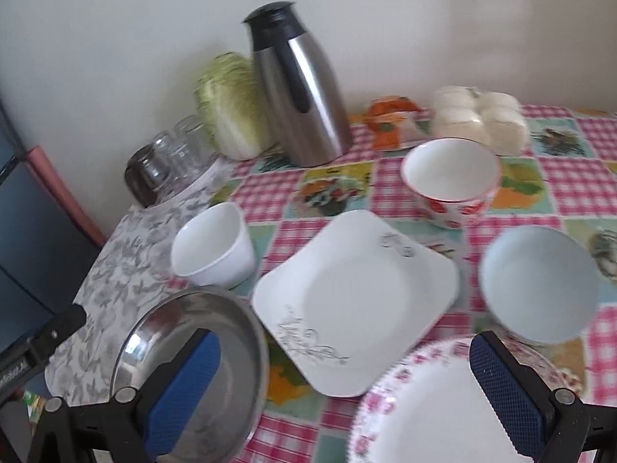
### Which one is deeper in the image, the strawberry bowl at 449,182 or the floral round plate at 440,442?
The strawberry bowl.

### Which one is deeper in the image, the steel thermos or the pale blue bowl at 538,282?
The steel thermos.

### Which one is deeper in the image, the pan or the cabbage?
The cabbage.

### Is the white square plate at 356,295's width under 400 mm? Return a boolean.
True

